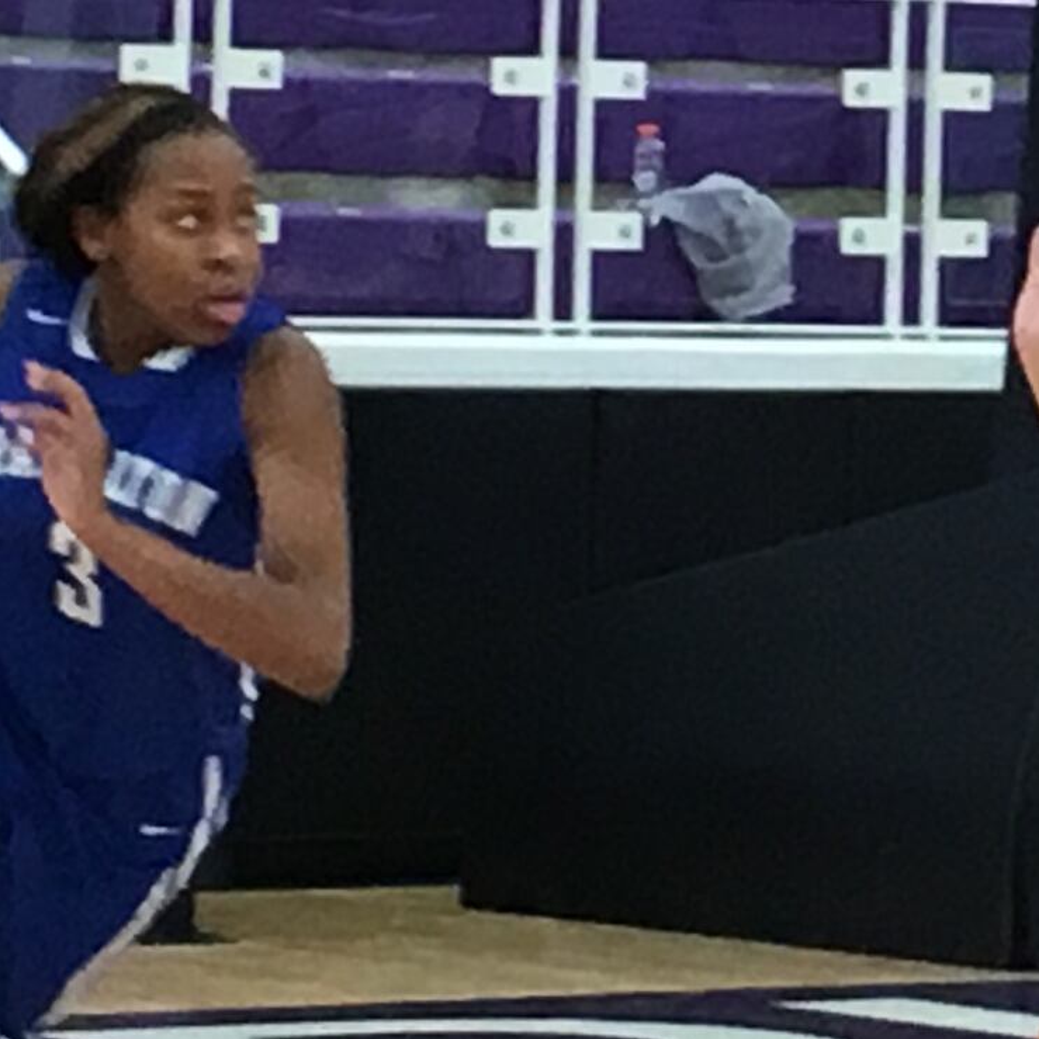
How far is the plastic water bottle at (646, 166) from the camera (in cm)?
1081.2
